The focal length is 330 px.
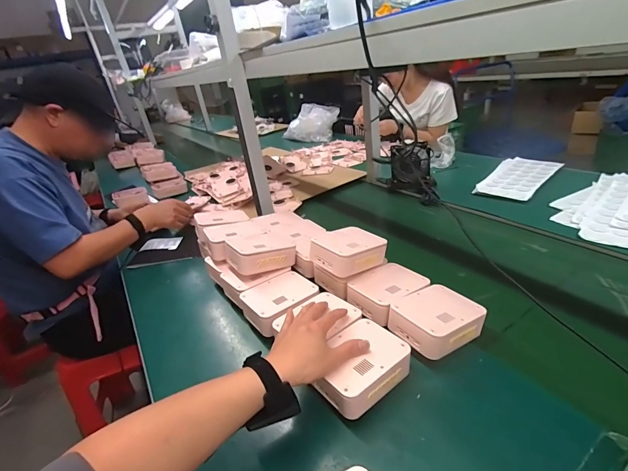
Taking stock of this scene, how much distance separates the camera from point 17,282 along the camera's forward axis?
84.6 centimetres

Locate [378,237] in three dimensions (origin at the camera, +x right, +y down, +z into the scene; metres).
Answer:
(0.126, 0.005, 0.648)

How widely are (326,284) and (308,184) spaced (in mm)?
602

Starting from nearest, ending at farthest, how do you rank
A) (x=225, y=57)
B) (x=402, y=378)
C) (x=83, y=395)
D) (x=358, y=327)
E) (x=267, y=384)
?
(x=267, y=384) → (x=402, y=378) → (x=358, y=327) → (x=225, y=57) → (x=83, y=395)

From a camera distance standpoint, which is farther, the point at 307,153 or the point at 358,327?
the point at 307,153

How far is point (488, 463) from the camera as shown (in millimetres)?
378

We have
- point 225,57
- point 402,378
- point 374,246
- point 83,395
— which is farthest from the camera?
point 83,395

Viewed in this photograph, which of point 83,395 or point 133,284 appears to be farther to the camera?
point 83,395

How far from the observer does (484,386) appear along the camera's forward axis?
453 mm

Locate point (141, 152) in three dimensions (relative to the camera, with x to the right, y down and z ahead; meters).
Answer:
(-0.922, -0.445, 1.792)

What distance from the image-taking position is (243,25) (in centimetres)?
107.9

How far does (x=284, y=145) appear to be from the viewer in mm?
2101

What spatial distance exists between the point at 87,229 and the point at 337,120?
139.7 centimetres

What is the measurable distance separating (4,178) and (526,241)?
1182 millimetres

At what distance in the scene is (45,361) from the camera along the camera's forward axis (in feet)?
5.388

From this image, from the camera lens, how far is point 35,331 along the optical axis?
92.5 centimetres

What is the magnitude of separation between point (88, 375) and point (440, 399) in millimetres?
1021

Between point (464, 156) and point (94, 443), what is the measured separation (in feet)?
4.508

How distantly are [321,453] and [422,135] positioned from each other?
1.484 m

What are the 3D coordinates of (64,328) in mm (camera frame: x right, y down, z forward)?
(-688, 257, 924)

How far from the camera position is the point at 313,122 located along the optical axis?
5.966 feet

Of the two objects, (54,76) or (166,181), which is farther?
(166,181)

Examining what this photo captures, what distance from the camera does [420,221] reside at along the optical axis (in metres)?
0.970
